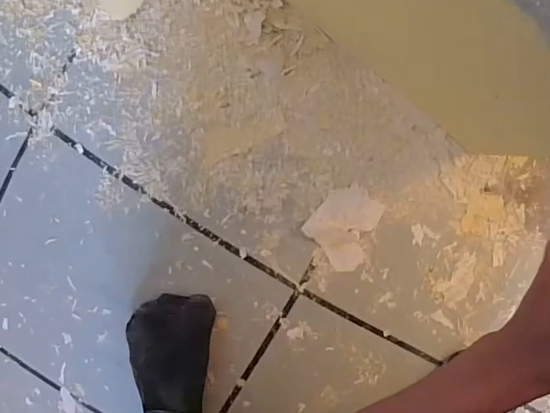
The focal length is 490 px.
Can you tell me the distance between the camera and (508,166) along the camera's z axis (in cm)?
54.4

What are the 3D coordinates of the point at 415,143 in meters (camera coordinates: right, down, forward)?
(0.157, -0.070, 0.533)

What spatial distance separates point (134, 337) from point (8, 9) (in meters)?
0.408

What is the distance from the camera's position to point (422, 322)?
562mm

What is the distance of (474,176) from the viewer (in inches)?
21.42

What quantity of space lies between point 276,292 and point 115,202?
20.6cm

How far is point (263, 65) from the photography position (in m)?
0.515

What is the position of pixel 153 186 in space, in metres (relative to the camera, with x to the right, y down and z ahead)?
(-0.134, -0.021, 0.528)

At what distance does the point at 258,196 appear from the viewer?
1.761ft

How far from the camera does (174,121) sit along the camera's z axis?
519mm

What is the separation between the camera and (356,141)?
21.04 inches

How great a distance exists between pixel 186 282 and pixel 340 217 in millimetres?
188

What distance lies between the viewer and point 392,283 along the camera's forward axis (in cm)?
55.5

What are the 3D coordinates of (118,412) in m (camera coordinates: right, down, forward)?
(-0.202, 0.248, 0.545)

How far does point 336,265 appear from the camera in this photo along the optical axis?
54.9cm
